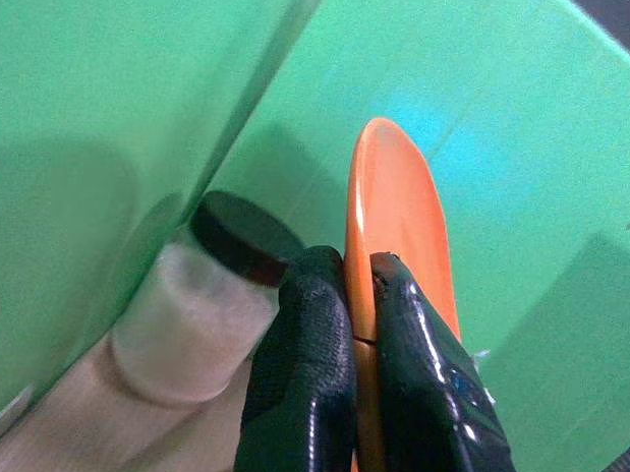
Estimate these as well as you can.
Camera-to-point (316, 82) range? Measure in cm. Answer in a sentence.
From where the picture was taken, point (316, 82) is about 35.8cm away.
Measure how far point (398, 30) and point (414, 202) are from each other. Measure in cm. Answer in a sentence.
The actual distance between point (398, 30) and point (414, 202) is close to 21.0cm.
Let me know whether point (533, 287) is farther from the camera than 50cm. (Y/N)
N.
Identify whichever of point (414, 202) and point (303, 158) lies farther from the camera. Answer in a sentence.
Measured from the camera, the farther of point (414, 202) and point (303, 158) is point (303, 158).
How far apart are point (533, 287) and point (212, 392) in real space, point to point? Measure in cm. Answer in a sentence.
Measured point to point, point (533, 287) and point (212, 392) are 33.3cm apart.
